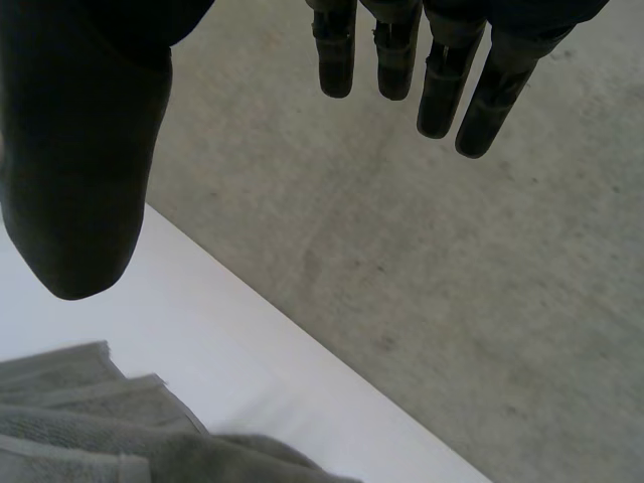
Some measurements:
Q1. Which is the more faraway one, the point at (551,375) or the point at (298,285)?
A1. point at (298,285)

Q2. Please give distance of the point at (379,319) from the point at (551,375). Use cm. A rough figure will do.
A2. 26

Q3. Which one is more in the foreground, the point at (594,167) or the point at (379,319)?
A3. point at (594,167)

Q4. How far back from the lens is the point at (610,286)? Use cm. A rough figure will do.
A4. 54

